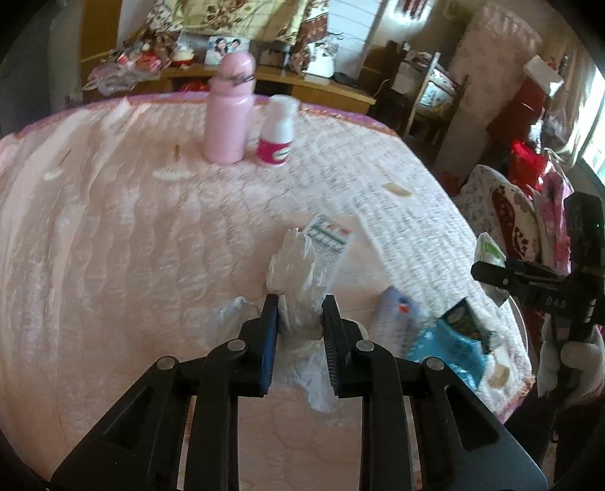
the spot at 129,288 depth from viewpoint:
0.179 m
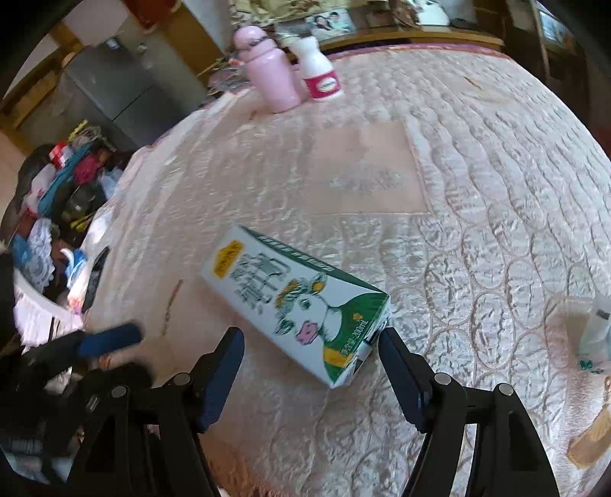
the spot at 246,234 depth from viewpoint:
0.140 m
